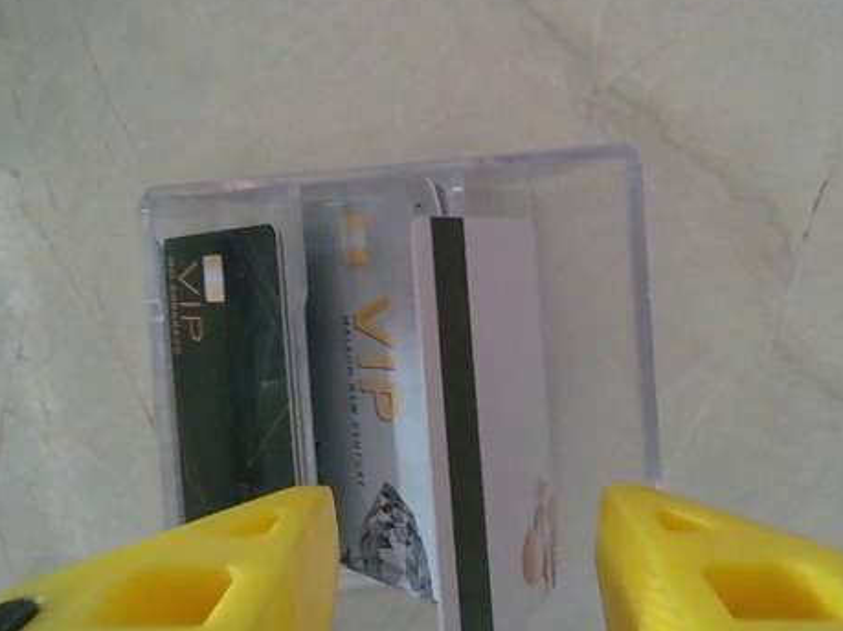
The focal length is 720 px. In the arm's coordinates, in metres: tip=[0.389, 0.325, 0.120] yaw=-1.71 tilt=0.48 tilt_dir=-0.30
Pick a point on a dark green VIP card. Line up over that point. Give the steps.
Dark green VIP card: at (226, 362)
Spot straight below the gripper: (444, 430)
Gap right in the picture ≈ -0.047 m
Gap up in the picture ≈ 0.013 m
Picture right, in the arm's axes = (cos(yaw), sin(yaw)) = (cos(-1.71), sin(-1.71)) = (-0.139, -0.990)
Picture up, in the arm's axes = (-sin(yaw), cos(yaw)) = (0.990, -0.139)
Move = gap right × picture right + gap up × picture up = -0.047 × (-0.139, -0.990) + 0.013 × (0.990, -0.139) = (0.019, 0.045) m
Target = tip + move = (0.389, 0.325) + (0.019, 0.045) = (0.408, 0.370) m
Length of the move = √(0.019² + 0.045²) = 0.049 m
Lined up already (within 0.02 m)? 0.049 ≥ 0.02, so no
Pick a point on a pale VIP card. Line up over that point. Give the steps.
Pale VIP card: at (359, 400)
Spot straight below the gripper: (444, 430)
Gap right in the picture ≈ -0.019 m
Gap up in the picture ≈ 0.004 m
Picture right, in the arm's axes = (cos(yaw), sin(yaw)) = (cos(-1.71), sin(-1.71)) = (-0.139, -0.990)
Picture up, in the arm's axes = (-sin(yaw), cos(yaw)) = (0.990, -0.139)
Move = gap right × picture right + gap up × picture up = -0.019 × (-0.139, -0.990) + 0.004 × (0.990, -0.139) = (0.007, 0.018) m
Target = tip + move = (0.389, 0.325) + (0.007, 0.018) = (0.396, 0.343) m
Length of the move = √(0.007² + 0.018²) = 0.019 m
Lined up already (within 0.02 m)? 0.019 < 0.02, so yes
